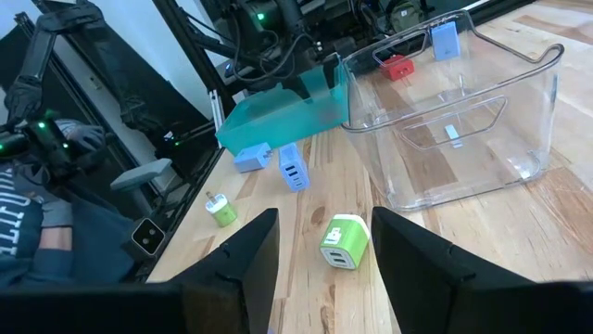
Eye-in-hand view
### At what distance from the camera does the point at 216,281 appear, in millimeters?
58 mm

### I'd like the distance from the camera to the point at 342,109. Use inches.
20.2 in

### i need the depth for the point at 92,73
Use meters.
2.444 m

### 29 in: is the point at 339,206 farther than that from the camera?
no

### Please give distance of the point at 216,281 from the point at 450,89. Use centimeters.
48.4 cm

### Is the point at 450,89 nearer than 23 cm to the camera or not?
no

